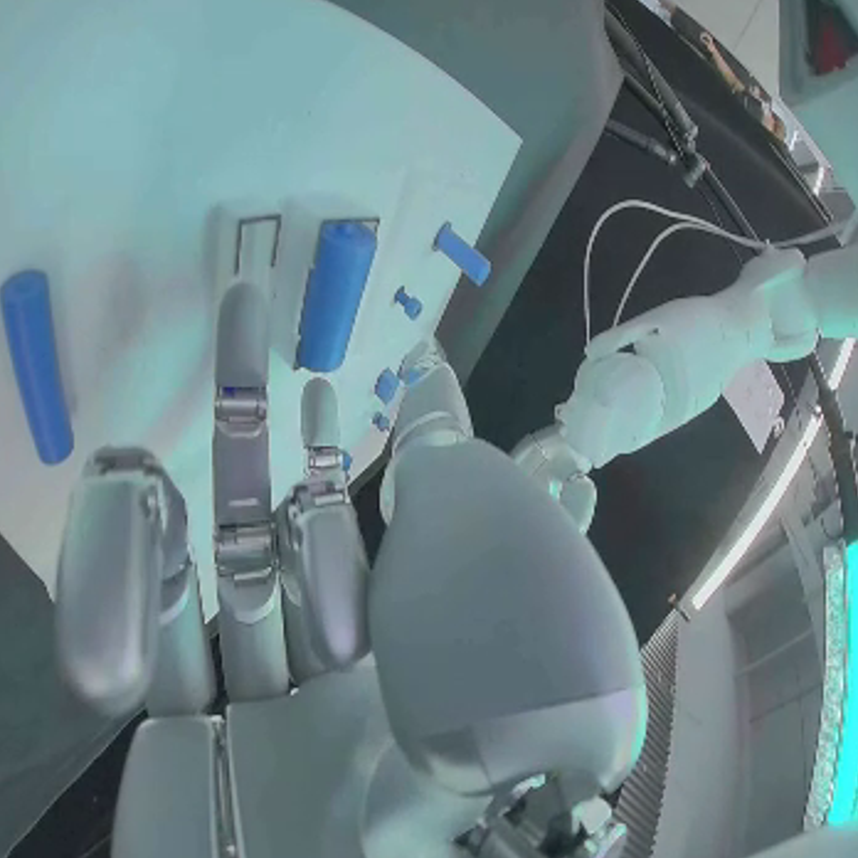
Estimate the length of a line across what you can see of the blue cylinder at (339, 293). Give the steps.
Real span ~ 2.4 cm
Edge pixels: (307, 286), (360, 299)
Span in pixels = sqrt((360 - 307)**2 + (299 - 286)**2) = 55 px
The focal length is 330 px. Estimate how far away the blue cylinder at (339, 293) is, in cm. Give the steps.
Distance = focal length * real span / span in pixels = 330 * 2.4 / 55 = 14.4 cm
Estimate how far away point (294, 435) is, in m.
0.236
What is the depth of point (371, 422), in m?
0.369
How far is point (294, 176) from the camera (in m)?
0.108
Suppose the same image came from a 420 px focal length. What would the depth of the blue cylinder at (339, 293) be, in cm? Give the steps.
Distance = focal length * real span / span in pixels = 420 * 2.4 / 55 = 18.3 cm
